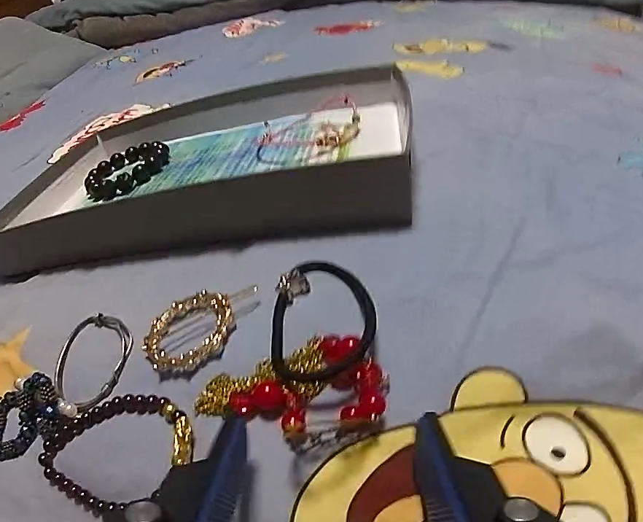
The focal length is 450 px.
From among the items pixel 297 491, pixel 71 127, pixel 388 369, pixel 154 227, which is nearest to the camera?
pixel 297 491

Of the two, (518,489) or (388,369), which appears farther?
(388,369)

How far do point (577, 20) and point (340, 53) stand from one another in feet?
1.757

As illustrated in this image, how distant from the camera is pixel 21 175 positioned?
1.467ft

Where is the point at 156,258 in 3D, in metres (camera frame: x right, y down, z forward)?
(-0.087, -0.003, 0.228)

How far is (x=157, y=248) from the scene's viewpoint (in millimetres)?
232

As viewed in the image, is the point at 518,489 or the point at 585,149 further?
the point at 585,149

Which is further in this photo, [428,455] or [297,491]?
[297,491]

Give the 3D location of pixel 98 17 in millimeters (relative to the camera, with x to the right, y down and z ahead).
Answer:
(-687, -783, 1130)

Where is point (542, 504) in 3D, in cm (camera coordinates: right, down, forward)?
(6.2, 6.5, 9.9)

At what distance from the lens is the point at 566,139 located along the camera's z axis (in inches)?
10.49

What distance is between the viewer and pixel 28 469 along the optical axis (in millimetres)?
148

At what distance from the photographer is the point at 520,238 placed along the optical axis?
189 millimetres

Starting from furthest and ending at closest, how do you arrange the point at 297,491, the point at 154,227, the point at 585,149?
the point at 585,149
the point at 154,227
the point at 297,491

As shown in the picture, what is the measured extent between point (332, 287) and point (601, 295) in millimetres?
106

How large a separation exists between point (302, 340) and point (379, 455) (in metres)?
0.051

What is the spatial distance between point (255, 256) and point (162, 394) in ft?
0.258

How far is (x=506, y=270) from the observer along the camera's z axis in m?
0.168

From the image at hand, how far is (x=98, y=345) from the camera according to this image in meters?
0.186

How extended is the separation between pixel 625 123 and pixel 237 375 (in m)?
0.335

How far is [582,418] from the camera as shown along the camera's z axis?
0.117m

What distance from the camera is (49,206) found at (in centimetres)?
33.2

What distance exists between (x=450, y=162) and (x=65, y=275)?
23.8 centimetres
